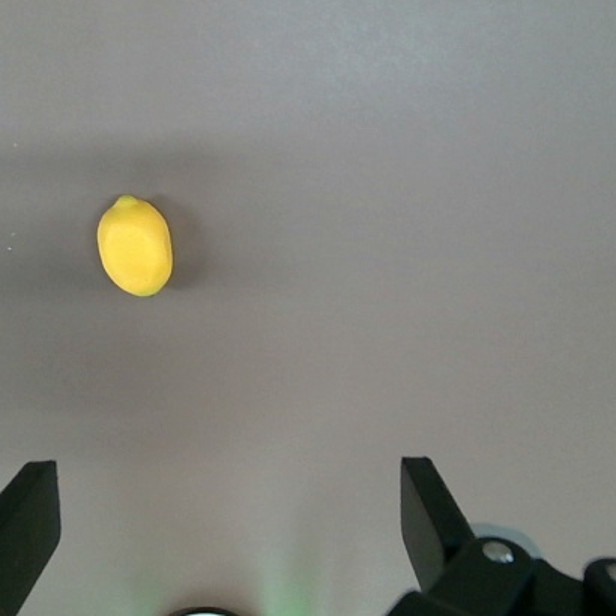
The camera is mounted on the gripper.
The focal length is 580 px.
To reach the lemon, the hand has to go left.
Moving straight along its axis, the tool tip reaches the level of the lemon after 334 millimeters.
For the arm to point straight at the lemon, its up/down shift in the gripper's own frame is 43 millimeters up.
